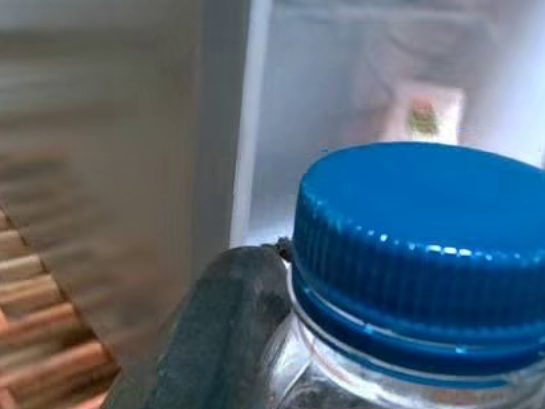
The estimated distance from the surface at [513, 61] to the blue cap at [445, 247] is 48.5 centimeters.
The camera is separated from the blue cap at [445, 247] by 5.4 centimeters.
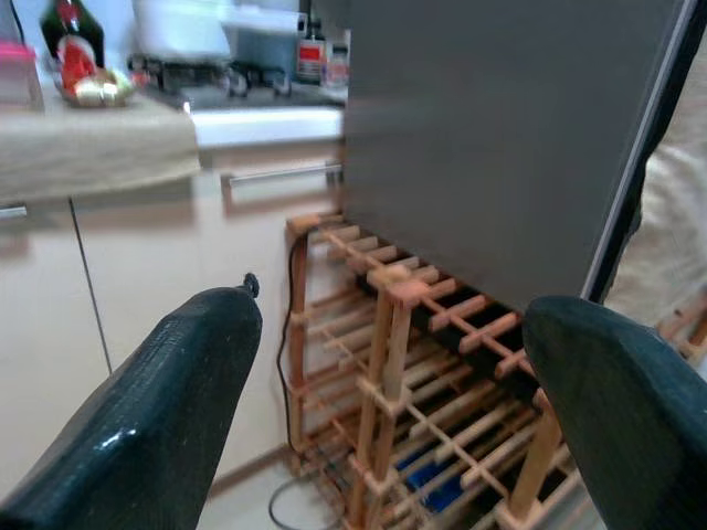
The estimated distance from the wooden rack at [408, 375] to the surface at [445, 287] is 14.8 centimeters.
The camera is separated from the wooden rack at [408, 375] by 63.6 centimeters.
